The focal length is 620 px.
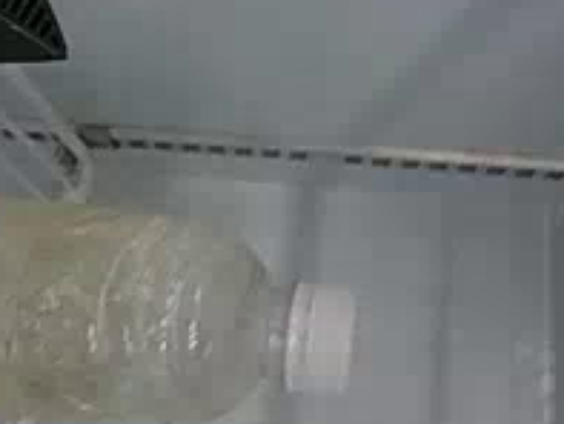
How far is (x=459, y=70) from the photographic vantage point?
24.0 cm

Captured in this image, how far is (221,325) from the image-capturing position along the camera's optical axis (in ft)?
0.517

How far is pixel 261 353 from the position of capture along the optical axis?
0.542ft

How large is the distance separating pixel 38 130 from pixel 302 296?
19.2 cm

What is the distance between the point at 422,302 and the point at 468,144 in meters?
0.084

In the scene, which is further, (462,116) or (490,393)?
(490,393)

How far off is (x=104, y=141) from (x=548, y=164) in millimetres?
223

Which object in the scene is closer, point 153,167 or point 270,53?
point 270,53

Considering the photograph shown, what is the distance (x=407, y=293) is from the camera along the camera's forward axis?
0.319m

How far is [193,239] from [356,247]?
174 mm

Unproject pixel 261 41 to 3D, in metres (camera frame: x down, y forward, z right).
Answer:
(-0.064, 0.241, -0.007)

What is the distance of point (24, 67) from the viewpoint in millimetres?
280

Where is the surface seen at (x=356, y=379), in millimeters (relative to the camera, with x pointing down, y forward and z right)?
(85, 308, 38)

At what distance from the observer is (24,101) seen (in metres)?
0.289

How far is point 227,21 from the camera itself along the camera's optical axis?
23.3cm

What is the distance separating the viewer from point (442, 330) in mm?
312

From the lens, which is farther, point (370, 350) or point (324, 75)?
point (370, 350)

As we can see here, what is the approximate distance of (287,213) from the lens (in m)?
0.336

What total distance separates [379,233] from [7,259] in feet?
0.679

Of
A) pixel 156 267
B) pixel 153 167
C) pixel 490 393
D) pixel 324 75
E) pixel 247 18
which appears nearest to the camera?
pixel 156 267

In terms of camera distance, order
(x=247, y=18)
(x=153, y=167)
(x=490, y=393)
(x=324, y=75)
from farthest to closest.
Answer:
(x=153, y=167) > (x=490, y=393) > (x=324, y=75) > (x=247, y=18)

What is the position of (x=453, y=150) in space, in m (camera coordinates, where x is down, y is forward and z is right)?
(-0.029, 0.297, 0.082)

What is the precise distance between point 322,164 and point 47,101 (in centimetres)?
13.5
